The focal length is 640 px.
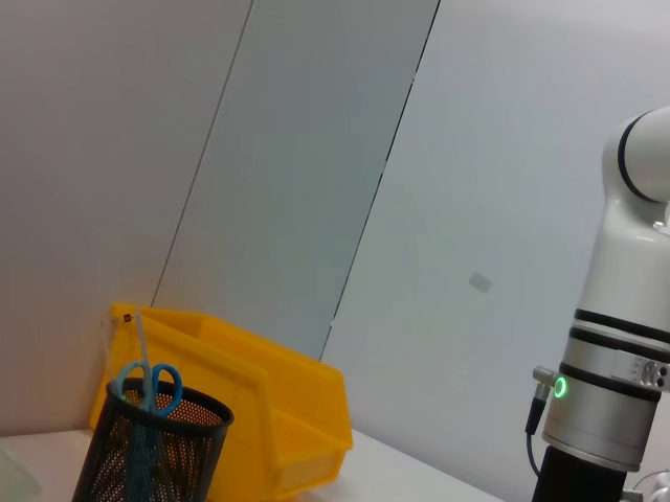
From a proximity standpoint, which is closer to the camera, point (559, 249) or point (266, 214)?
point (266, 214)

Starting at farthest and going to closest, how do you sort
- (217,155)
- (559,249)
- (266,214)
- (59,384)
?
(559,249) > (266,214) > (217,155) > (59,384)

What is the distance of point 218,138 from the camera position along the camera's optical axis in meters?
0.658

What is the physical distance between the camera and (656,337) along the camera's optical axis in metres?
0.445

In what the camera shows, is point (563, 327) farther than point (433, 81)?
No

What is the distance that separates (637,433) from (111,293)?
17.63 inches

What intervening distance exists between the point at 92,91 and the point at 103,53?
0.031m

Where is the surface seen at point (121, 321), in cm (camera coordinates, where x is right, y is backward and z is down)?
(-19.0, -59.1, 6.3)

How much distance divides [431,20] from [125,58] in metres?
0.598

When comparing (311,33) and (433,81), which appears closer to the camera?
(311,33)

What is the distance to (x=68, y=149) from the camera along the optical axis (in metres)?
0.516

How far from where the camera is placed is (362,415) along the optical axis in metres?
0.959

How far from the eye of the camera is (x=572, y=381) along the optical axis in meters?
0.459

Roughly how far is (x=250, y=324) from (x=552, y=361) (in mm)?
407

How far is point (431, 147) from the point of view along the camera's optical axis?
974 mm

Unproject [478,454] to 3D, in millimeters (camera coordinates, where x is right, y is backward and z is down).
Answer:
(207, -884, 277)

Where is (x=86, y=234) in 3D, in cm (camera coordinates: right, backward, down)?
(-20.8, -55.2, -1.6)

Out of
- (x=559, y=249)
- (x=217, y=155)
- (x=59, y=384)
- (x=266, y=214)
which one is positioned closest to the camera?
(x=59, y=384)

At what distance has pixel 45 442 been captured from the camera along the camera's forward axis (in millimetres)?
545

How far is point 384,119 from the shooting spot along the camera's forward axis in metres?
0.960

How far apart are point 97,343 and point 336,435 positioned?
0.241 m

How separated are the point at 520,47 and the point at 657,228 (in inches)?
21.73

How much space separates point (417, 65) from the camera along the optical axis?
0.998 meters
